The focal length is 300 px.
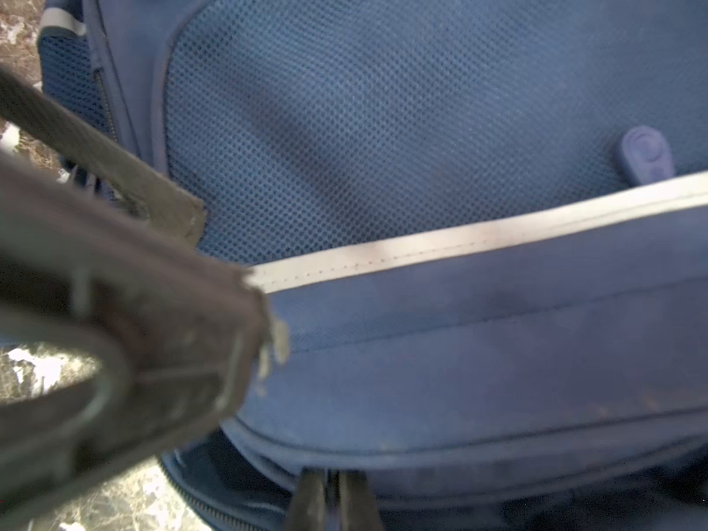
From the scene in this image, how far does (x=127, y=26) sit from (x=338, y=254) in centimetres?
10.9

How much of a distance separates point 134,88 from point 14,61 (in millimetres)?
210

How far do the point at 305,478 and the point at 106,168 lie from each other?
0.09m

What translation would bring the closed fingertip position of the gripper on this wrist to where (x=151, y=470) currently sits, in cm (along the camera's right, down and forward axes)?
(-10.0, 5.3, 5.7)

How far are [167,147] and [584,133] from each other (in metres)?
0.13

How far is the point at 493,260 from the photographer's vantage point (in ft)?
0.29

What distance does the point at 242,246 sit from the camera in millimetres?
92

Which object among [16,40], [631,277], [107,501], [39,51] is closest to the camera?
[631,277]

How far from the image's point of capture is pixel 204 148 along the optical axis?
0.308 ft

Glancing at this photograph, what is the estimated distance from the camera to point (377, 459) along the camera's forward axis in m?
0.08

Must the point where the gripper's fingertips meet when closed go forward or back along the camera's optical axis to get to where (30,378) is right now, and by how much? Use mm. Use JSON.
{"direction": "forward", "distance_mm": 59}

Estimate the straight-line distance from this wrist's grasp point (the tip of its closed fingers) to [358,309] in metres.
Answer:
0.04

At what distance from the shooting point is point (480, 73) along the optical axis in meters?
0.10

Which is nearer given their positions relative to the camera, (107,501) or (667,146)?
(667,146)

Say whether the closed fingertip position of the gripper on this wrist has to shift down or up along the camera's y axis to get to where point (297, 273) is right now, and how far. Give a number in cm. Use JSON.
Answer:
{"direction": "up", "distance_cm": 4.8}

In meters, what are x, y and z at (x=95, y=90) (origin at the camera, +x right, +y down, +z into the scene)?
(-0.098, -0.062, 0.104)

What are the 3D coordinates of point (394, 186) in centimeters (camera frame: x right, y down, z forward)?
(1.2, -2.3, 9.4)

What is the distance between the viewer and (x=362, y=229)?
3.64 inches

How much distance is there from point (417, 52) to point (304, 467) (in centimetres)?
11.8

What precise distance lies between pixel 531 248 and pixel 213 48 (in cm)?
11.6

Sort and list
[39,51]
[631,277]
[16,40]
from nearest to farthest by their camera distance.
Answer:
1. [631,277]
2. [39,51]
3. [16,40]

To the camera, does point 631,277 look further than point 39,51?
No

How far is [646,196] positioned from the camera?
8.9cm

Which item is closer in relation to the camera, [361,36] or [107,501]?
[361,36]

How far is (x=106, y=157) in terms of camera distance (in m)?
0.07

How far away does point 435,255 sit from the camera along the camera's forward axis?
0.09 metres

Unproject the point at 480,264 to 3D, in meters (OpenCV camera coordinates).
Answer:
(0.035, 0.000, 0.087)
